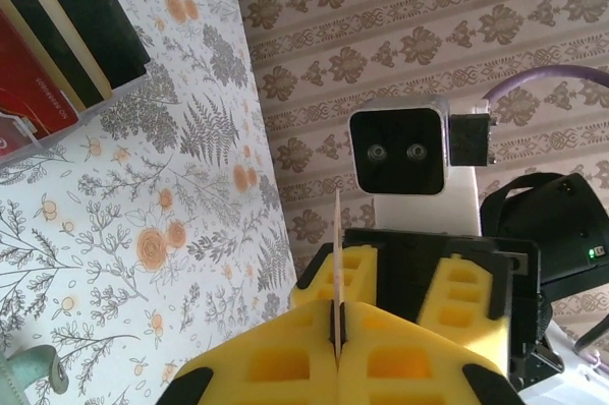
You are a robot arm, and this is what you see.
On the horizontal axis of the image, the holder near (130, 80) is positioned relative to the gripper on the left.
Which way the red card near (22, 100) moves to reach the holder near (130, 80), left or right in the image: right.
